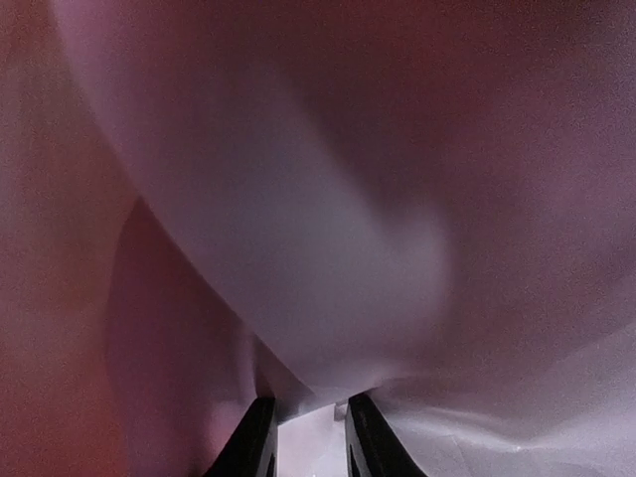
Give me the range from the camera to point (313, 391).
10.0 cm
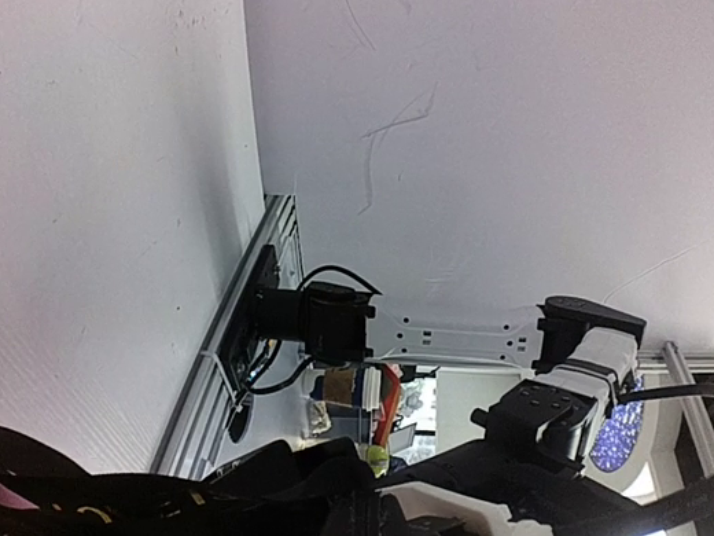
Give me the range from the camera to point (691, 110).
50.7 cm
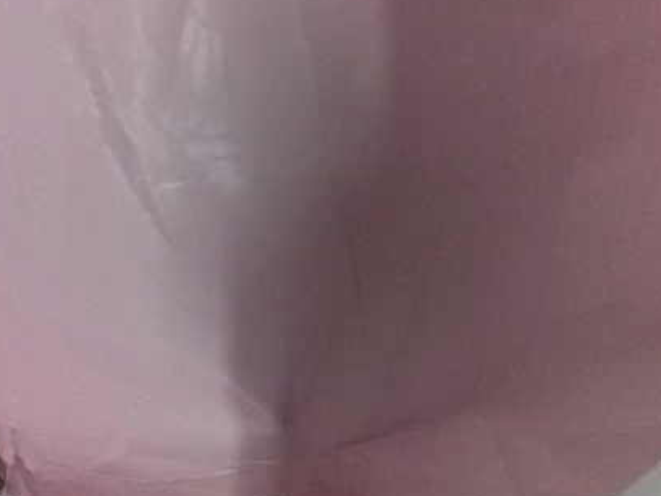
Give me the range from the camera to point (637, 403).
9.1 cm
